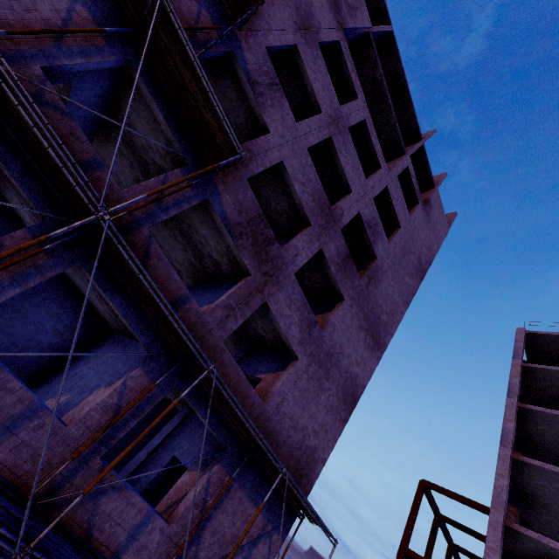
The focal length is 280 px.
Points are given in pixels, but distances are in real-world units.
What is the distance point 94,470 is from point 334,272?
34.8 ft

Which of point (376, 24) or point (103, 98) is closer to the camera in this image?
point (103, 98)

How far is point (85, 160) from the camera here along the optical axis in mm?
6668

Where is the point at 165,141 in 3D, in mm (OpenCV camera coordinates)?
(-3795, -4609, 9305)

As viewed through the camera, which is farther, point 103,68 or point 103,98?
point 103,98

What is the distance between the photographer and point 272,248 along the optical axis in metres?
10.5

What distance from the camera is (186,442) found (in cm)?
1056

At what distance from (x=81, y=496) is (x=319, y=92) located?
628 inches

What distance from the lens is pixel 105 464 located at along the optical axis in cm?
657

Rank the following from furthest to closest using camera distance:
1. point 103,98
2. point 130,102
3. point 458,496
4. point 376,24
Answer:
point 376,24 → point 458,496 → point 103,98 → point 130,102

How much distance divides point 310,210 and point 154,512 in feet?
36.9

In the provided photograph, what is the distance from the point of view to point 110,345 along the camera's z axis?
11.8 m

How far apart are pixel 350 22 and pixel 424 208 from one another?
12717 millimetres

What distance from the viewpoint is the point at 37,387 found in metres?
11.3

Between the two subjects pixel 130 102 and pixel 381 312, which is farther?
pixel 381 312

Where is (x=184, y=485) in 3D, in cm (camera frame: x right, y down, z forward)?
(-302, 655, 891)

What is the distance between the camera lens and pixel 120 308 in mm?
6980

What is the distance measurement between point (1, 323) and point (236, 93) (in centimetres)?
1321

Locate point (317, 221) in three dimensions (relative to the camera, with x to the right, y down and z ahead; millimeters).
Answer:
(1690, -2583, 12430)

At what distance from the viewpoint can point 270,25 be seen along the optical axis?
1120cm

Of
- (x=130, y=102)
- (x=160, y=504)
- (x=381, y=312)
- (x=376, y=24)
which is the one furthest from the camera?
(x=376, y=24)

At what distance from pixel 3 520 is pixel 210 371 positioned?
3.86m

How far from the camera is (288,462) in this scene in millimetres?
10398
